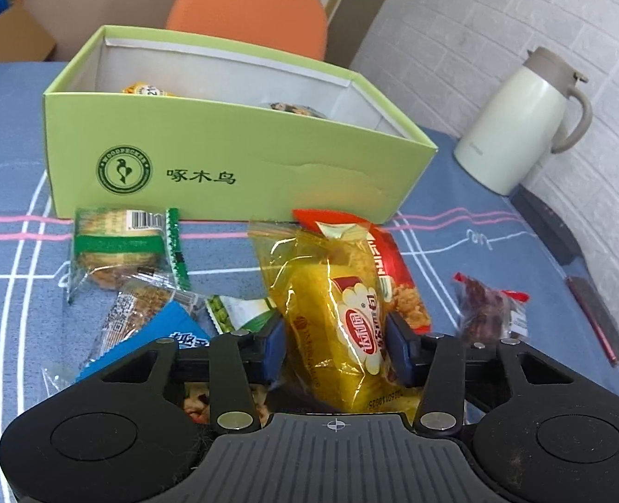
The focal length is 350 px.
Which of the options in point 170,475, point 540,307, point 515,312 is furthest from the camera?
point 540,307

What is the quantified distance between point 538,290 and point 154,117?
43.1 centimetres

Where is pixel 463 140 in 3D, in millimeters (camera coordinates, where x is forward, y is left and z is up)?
(535, -265, 193)

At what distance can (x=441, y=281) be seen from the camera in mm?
293

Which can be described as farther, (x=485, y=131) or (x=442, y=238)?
(x=485, y=131)

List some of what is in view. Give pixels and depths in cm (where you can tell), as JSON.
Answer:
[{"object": "yellow snack packet", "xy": [334, 320], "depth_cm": 13.7}, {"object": "dark red packet", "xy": [491, 310], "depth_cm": 24.1}, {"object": "open green box", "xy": [223, 167], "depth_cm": 21.0}, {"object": "blue packet", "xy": [144, 338]}, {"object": "blue tablecloth", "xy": [463, 246], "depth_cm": 35.0}, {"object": "red snack bag", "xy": [394, 269], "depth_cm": 22.7}]

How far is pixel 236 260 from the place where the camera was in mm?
226

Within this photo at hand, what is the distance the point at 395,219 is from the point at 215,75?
23.1 centimetres

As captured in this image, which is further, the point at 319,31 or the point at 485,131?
the point at 319,31

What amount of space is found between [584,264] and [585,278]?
0.037 m

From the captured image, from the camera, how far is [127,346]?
128 mm

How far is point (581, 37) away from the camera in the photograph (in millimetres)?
393

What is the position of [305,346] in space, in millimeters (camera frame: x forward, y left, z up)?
(141, 2, -39)

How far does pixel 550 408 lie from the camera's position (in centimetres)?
5.5

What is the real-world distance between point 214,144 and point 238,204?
2.10 inches

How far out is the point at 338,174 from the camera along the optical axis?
24.6cm

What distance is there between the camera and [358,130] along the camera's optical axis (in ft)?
0.725

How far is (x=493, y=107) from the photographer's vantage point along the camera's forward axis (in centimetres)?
46.8
